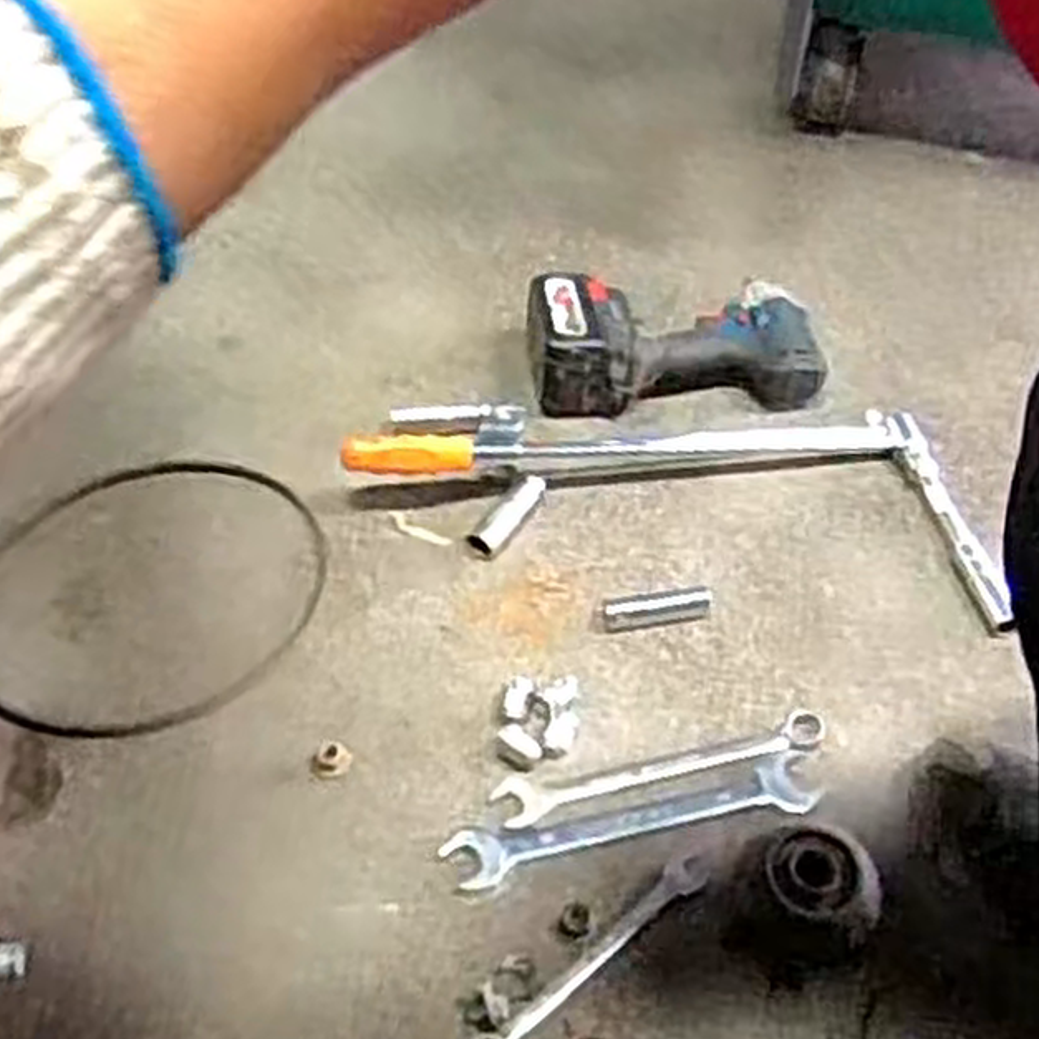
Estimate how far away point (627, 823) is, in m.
0.830
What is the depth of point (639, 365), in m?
1.086
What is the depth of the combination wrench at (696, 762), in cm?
86.3
